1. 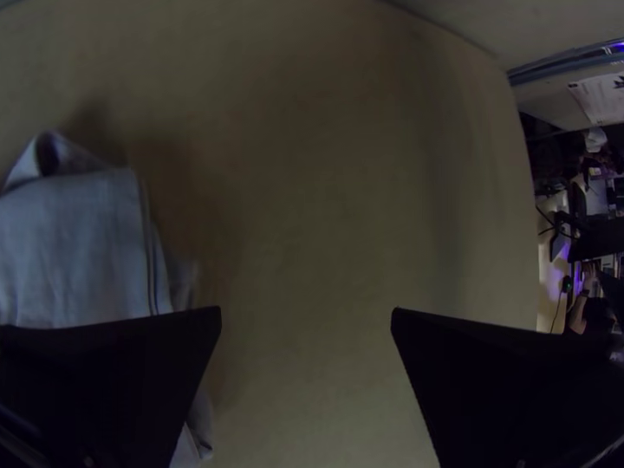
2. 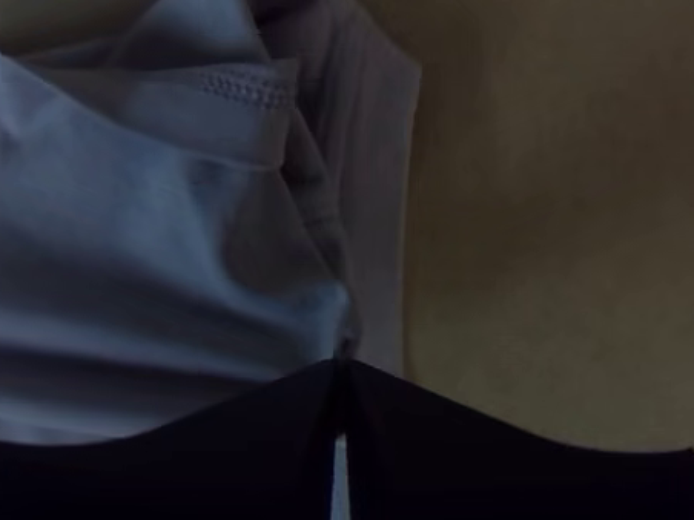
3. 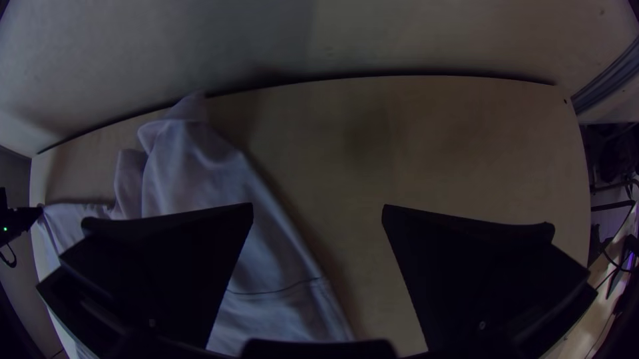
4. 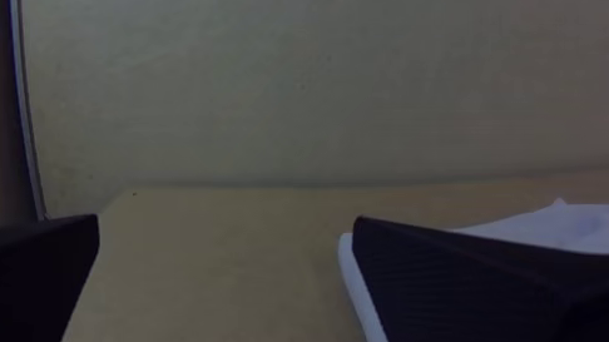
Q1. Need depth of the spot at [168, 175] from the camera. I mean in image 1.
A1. roughly 17.9 centimeters

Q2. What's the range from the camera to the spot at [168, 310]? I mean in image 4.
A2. roughly 30.0 centimeters

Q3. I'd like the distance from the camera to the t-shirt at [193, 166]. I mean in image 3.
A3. roughly 14.9 centimeters

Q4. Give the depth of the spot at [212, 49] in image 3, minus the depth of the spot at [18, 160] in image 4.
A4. -43.9 centimeters

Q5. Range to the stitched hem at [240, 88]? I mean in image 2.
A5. roughly 12.0 centimeters

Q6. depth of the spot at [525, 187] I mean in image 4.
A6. roughly 51.9 centimeters

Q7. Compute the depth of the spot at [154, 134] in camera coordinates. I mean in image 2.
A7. roughly 12.3 centimeters

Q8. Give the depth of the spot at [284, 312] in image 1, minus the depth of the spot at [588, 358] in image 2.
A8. 6.5 centimeters

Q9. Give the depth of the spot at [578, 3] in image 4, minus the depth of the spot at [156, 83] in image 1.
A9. 35.9 centimeters

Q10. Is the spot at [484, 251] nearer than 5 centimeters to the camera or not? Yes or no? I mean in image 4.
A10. no

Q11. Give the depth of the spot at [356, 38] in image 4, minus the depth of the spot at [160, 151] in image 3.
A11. 40.0 centimeters

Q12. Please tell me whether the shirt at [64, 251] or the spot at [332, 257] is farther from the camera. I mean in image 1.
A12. the spot at [332, 257]

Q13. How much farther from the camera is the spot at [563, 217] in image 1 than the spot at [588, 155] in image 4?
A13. 32.0 centimeters

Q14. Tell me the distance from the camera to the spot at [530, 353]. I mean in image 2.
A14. roughly 15.3 centimeters

